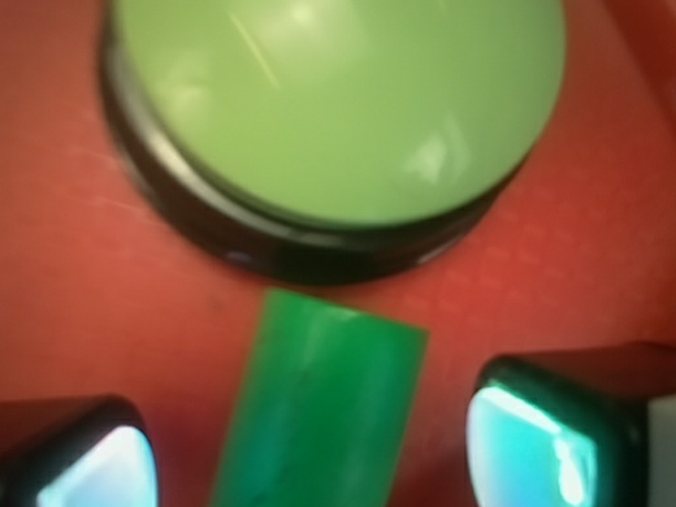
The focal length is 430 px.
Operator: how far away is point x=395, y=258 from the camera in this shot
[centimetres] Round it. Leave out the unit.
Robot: 8
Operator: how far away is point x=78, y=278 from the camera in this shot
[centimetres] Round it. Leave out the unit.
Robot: 8
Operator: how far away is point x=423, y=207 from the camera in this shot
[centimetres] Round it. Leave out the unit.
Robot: 6
